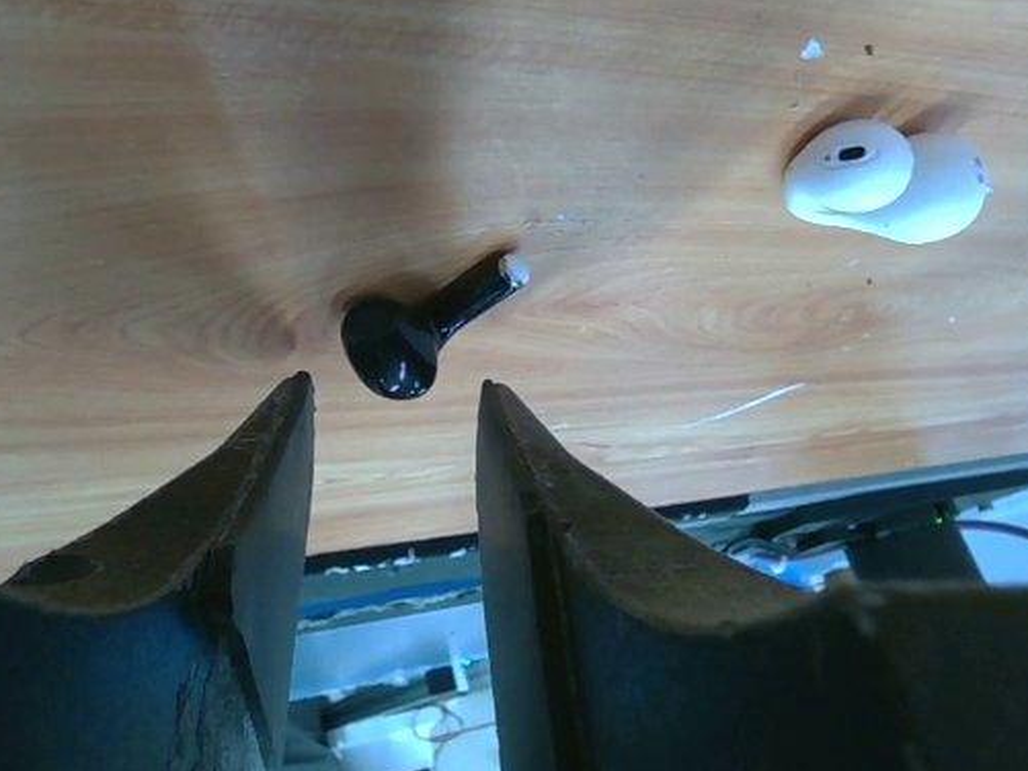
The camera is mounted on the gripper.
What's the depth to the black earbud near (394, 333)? Its depth is about 139 millimeters.
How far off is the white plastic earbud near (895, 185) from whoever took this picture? Around 120 millimeters.
